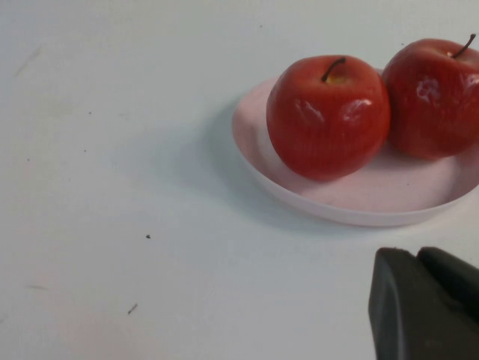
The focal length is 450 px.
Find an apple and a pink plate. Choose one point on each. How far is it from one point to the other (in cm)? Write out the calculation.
Apple: at (328, 112), depth ≈ 26.4 cm
Pink plate: at (397, 190), depth ≈ 30.7 cm
Gap across the image ≈ 7.2 cm
Depth gap = 30.7 − 26.4 = 4.3 cm
Total distance = √(gap across the image² + depth gap²) = √(7.2² + 4.3²) = 8.4 cm
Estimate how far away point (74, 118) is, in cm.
38.2
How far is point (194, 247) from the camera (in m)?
0.275
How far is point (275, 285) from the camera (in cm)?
25.4
